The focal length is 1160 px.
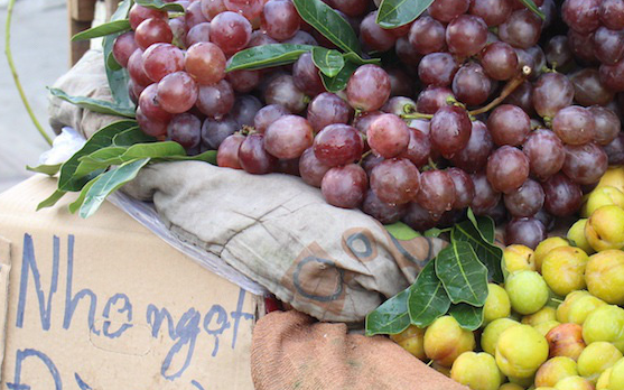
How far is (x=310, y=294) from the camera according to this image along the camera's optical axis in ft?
4.97

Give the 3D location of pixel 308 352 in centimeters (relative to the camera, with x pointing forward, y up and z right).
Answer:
(148, -20, 0)

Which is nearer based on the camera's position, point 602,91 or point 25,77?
point 602,91

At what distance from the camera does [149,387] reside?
65.0 inches

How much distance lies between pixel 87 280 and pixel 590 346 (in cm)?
73

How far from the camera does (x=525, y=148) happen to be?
1580 millimetres

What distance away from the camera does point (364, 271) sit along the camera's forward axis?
1.49 metres

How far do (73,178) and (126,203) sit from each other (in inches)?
3.3

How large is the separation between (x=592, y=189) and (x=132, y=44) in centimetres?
71

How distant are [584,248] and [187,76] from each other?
599 mm

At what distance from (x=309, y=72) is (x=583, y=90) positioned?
388mm

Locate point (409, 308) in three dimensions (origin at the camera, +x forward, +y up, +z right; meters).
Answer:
(1.48, -0.15, 0.12)

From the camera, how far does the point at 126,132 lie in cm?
169

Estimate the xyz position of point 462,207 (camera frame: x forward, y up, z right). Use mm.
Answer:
(1602, -18, 207)

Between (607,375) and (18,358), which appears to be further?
(18,358)

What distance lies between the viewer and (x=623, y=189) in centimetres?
168

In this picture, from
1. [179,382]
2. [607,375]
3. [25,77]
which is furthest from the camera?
[25,77]

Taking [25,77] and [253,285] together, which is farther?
[25,77]

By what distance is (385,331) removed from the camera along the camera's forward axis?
58.2 inches

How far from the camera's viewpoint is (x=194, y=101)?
163cm

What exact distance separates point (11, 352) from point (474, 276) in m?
0.72

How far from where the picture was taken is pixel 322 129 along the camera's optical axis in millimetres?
1559

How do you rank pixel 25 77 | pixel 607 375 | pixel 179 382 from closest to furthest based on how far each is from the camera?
pixel 607 375 → pixel 179 382 → pixel 25 77
